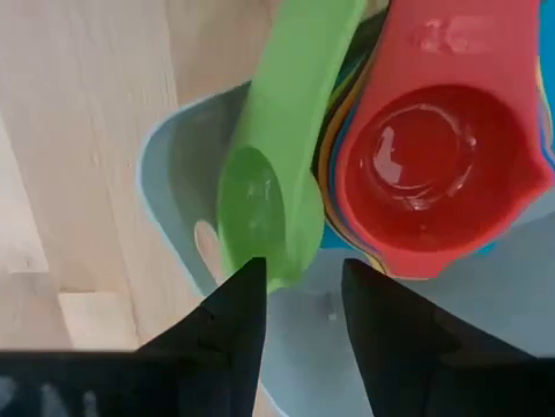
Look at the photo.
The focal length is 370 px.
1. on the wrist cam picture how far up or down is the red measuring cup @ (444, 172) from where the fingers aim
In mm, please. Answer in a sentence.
On the wrist cam picture, the red measuring cup @ (444, 172) is away from where the fingers aim, vertically, by 22 mm up.
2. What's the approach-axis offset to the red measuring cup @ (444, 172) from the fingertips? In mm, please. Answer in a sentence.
In the gripper's forward direction, the gap from the tips to the red measuring cup @ (444, 172) measures 32 mm.
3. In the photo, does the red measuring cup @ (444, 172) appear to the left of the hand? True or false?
false
